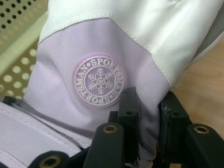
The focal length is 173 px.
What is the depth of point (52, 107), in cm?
9.3
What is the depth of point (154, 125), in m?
0.09
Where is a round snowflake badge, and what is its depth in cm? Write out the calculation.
Position in the image: (100, 82)
Edges: (74, 69), (121, 91)
Apparent span = sqrt((121 - 74)^2 + (91 - 69)^2) = 52 px
Real span: about 2.7 cm
Depth = focal length * real span / apparent span = 173 * 2.7 / 52 = 9.0 cm
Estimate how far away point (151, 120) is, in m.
0.09
